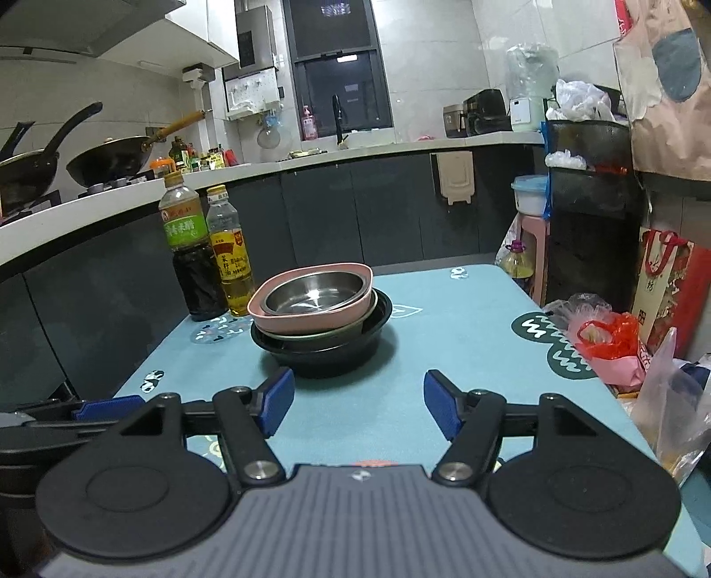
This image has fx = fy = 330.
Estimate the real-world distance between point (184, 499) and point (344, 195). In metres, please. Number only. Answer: 1.761
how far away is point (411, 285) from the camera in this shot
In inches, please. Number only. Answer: 21.3
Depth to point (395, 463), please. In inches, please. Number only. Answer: 9.1
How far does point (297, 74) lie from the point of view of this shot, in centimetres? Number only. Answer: 194.8
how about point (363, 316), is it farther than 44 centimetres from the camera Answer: no
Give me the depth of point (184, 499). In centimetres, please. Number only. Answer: 4.3
